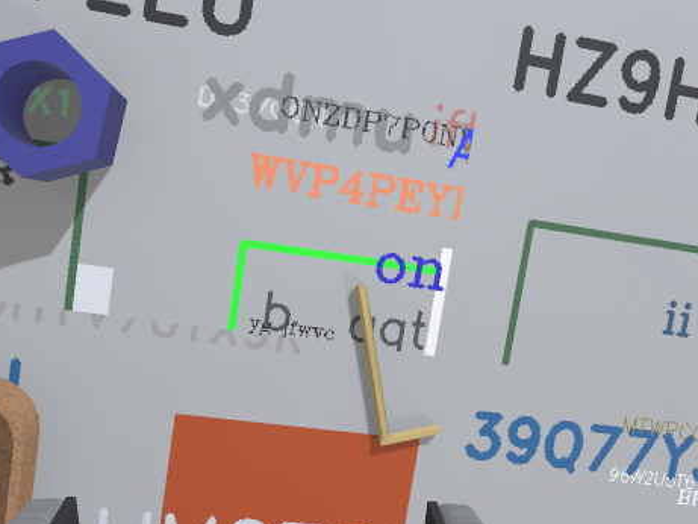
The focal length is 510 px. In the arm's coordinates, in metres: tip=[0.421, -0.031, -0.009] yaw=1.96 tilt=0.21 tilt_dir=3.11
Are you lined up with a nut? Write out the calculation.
Nut: at (9, 94)
Going straight down, the gripper lands at: (251, 400)
Offset right in the picture ≈ -0.062 m
Offset up in the picture ≈ 0.085 m
Picture right, in the arm's axes = (cos(yaw), sin(yaw)) = (cos(1.96), sin(1.96)) = (-0.379, 0.925)
Picture up, in the arm's axes = (-sin(yaw), cos(yaw)) = (-0.925, -0.379)
Move = offset right × picture right + offset up × picture up = -0.062 × (-0.379, 0.925) + 0.085 × (-0.925, -0.379) = (-0.055, -0.090) m
New position = tip + move = (0.421, -0.031) + (-0.055, -0.090) = (0.366, -0.121) m
Distance to move = √((-0.055)² + (-0.090)²) = 0.105 m
Lined up (within 0.02 m)? 0.105 ≥ 0.02, so no
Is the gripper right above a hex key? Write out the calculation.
Hex key: at (376, 380)
Going straight down, the gripper lands at: (251, 400)
Offset right in the picture ≈ 0.038 m
Offset up in the picture ≈ 0.006 m
Picture right, in the arm's axes = (cos(yaw), sin(yaw)) = (cos(1.96), sin(1.96)) = (-0.379, 0.925)
Picture up, in the arm's axes = (-sin(yaw), cos(yaw)) = (-0.925, -0.379)
Move = offset right × picture right + offset up × picture up = 0.038 × (-0.379, 0.925) + 0.006 × (-0.925, -0.379) = (-0.020, 0.033) m
New position = tip + move = (0.421, -0.031) + (-0.020, 0.033) = (0.401, 0.002) m
Distance to move = √((-0.020)² + 0.033²) = 0.039 m
Lined up (within 0.02 m)? 0.039 ≥ 0.02, so no
